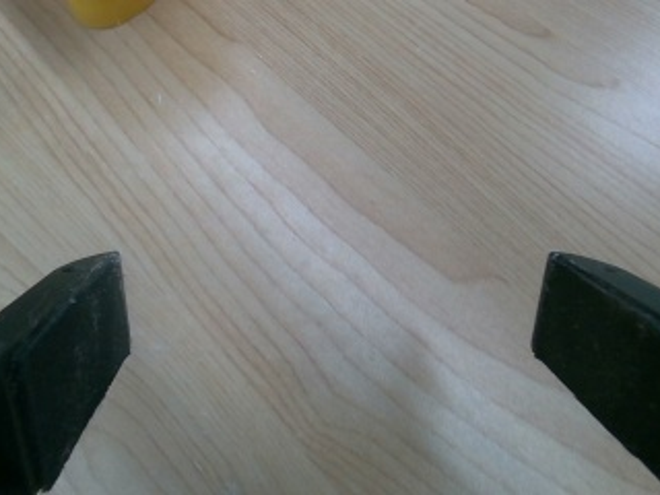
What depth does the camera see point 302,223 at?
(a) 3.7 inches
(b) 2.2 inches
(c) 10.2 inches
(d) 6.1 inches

(d) 6.1 inches

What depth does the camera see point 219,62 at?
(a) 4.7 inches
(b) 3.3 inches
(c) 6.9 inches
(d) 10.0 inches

(c) 6.9 inches

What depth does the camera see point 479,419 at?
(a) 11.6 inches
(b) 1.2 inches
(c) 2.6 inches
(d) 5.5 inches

(d) 5.5 inches

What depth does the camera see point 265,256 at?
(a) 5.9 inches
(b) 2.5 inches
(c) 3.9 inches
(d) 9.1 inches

(a) 5.9 inches

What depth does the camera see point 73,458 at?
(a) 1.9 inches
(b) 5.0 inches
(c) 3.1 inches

(b) 5.0 inches

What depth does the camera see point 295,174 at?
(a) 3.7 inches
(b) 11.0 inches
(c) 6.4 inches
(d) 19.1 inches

(c) 6.4 inches

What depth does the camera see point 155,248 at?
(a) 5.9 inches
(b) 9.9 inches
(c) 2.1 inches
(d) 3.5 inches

(a) 5.9 inches

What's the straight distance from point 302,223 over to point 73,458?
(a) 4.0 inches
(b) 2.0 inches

(a) 4.0 inches

